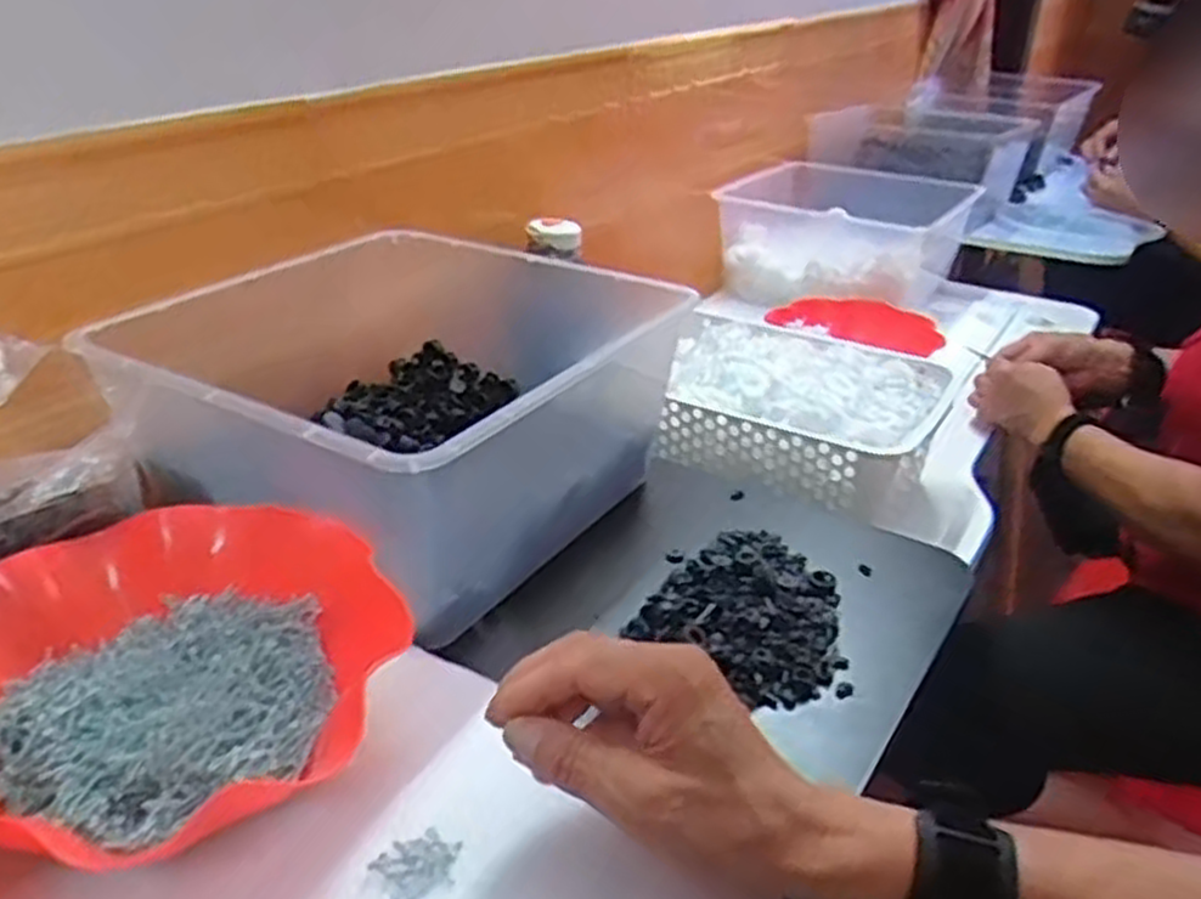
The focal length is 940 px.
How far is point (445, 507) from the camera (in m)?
0.574
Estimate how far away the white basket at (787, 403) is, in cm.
85.5
